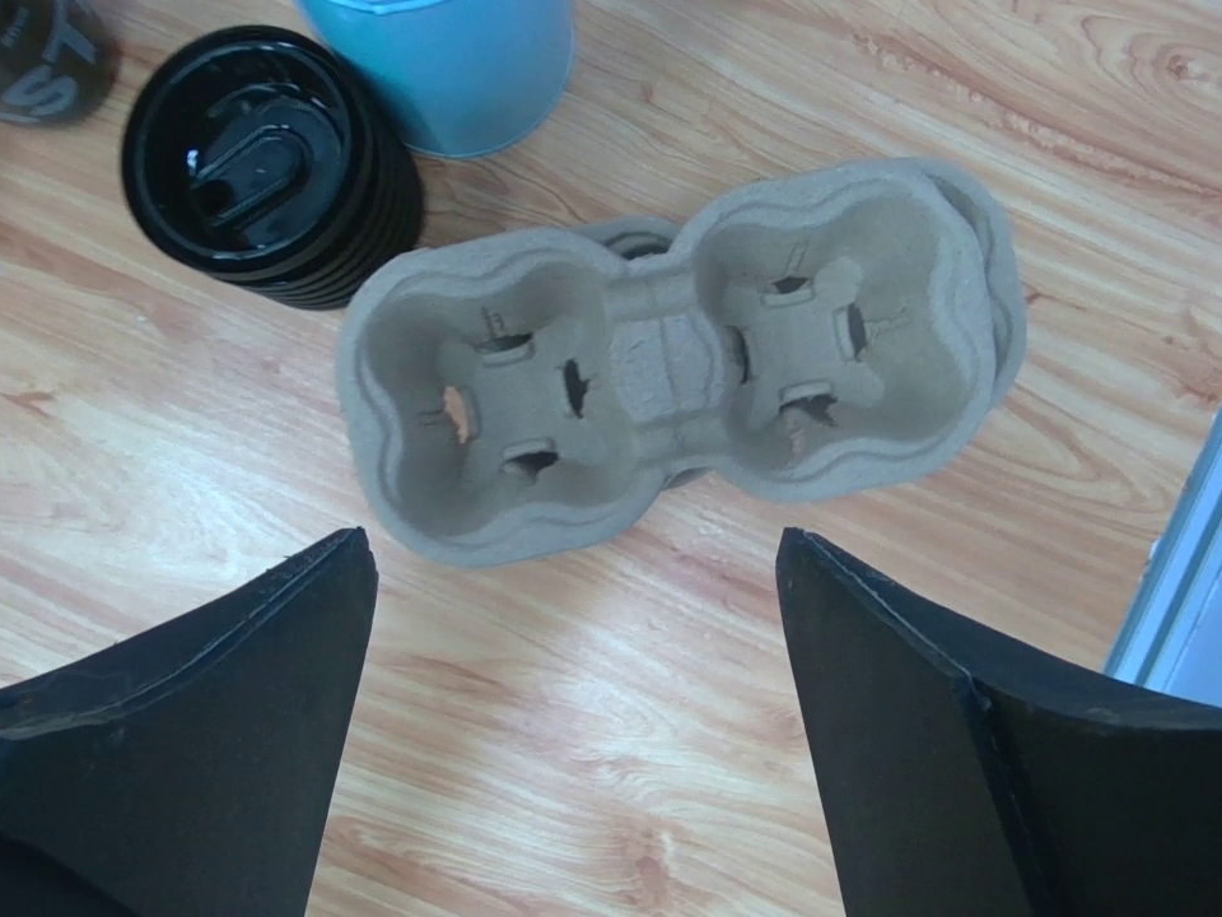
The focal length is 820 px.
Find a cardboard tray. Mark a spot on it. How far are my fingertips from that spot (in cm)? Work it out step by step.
Where the fingertips would meet: at (573, 550), depth: about 14.9 cm
Cardboard tray: at (671, 354), depth: about 26.6 cm
Forward = object depth - fingertip depth = 26.6 - 14.9 = 11.7 cm
Right of the fingertips: about 3.1 cm
Down from the fingertips: about -5.0 cm
Total distance = sqrt(forward^2 + right^2 + down^2) = sqrt(11.7^2 + 3.1^2 + (-5.0)^2) = 13.1 cm
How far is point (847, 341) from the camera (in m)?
0.305
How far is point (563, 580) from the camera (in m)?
0.379
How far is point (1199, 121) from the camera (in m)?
0.374
